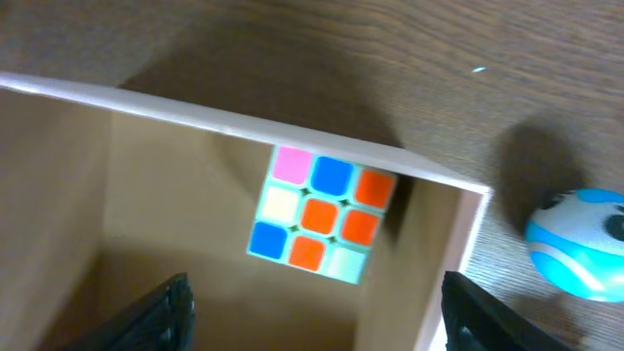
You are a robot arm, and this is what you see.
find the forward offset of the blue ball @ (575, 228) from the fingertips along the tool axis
Roughly 59 mm.
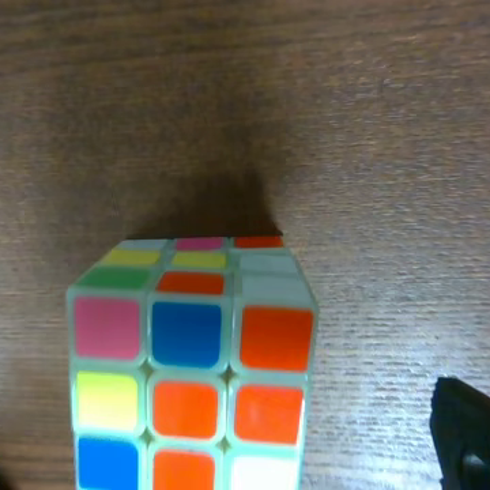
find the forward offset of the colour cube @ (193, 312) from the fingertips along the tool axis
Roughly 9 mm.
